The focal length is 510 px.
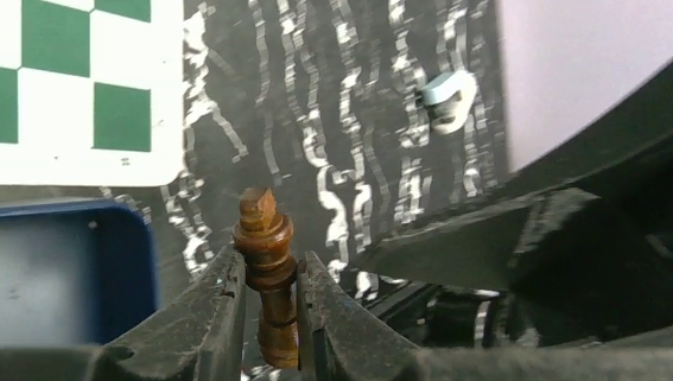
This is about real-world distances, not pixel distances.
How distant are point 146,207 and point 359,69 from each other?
0.236m

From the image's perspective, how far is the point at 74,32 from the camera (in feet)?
0.837

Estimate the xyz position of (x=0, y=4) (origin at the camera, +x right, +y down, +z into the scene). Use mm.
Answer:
(-159, -89, 227)

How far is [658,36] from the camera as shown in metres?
0.618

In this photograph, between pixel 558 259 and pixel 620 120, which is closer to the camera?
pixel 620 120

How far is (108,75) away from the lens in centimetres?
27.0

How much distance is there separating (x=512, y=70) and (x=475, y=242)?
23.45 inches

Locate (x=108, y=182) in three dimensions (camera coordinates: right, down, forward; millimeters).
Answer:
(-125, -5, 270)

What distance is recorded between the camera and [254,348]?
0.359 metres

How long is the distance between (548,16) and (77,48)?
0.597m

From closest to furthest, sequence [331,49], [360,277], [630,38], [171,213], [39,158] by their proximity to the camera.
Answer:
[39,158] < [171,213] < [331,49] < [360,277] < [630,38]

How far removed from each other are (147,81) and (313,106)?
14.8cm

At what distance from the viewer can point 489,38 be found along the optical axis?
2.173 ft

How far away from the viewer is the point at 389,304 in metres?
0.487

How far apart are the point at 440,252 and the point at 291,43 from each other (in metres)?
0.258

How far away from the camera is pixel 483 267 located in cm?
18.8

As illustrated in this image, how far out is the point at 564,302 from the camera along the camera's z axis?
19.3 cm

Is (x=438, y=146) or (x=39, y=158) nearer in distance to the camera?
(x=39, y=158)

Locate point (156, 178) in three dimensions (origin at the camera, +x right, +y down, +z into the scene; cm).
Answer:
(-10.7, -0.7, 29.4)

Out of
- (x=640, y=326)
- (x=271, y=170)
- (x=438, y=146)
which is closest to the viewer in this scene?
(x=640, y=326)

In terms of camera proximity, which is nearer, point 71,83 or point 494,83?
point 71,83

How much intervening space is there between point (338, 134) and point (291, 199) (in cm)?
7.7

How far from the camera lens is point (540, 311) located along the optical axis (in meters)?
0.199
